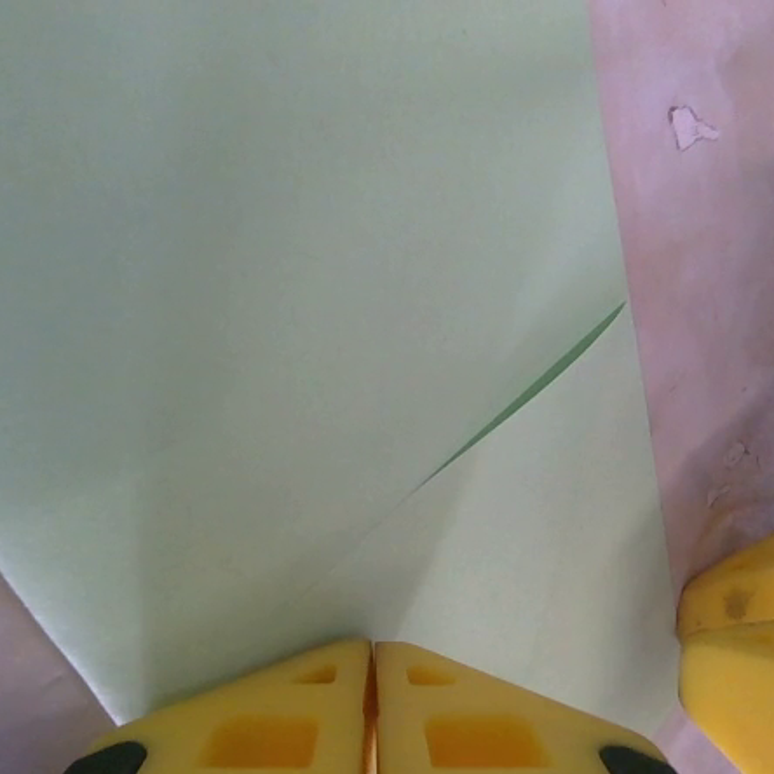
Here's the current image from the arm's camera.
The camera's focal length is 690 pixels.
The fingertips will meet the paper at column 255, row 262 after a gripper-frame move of 1 cm left, 6 cm up and 0 cm forward.
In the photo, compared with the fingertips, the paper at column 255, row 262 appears higher.
